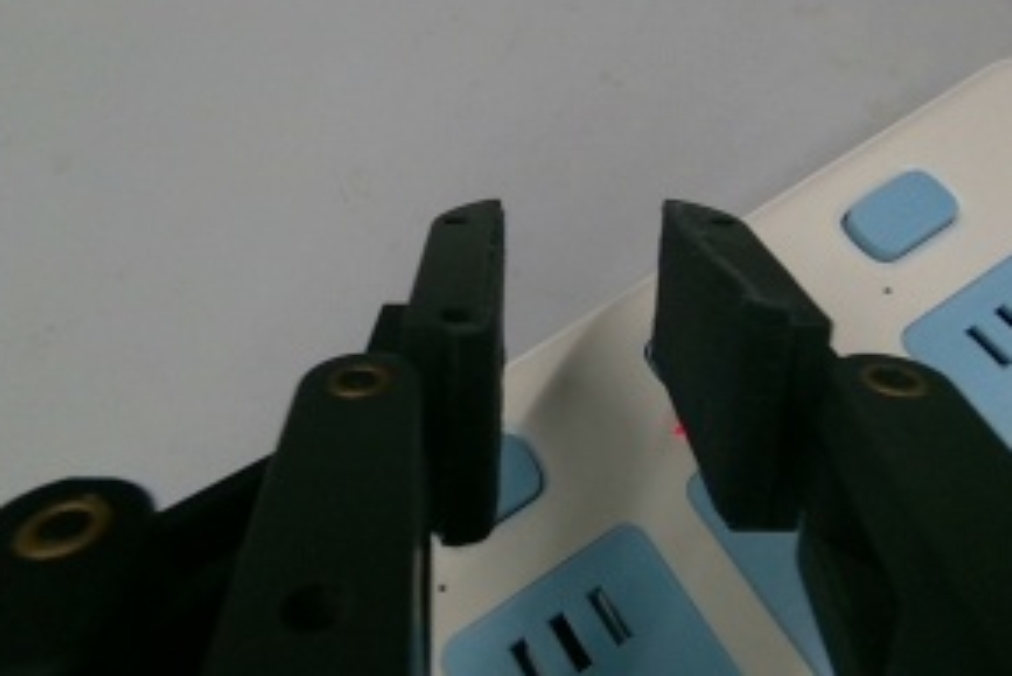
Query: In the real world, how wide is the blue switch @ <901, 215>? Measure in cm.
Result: 1.2cm
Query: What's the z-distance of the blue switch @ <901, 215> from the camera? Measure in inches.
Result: 4.9in
